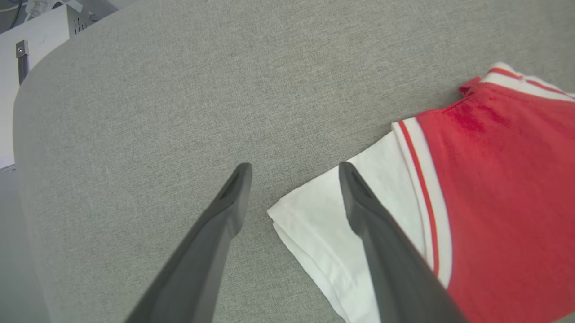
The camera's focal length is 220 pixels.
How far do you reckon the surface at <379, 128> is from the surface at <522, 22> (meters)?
Roughly 0.159 meters.
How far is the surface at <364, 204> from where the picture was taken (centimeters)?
The depth is 8.1 centimeters.
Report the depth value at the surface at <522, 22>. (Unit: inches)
Approximately 6.9 inches.
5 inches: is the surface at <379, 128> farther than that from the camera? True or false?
True.
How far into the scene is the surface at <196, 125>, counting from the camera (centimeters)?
It's 19.8 centimeters away.
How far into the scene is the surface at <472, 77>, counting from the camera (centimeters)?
Close to 17.6 centimeters.
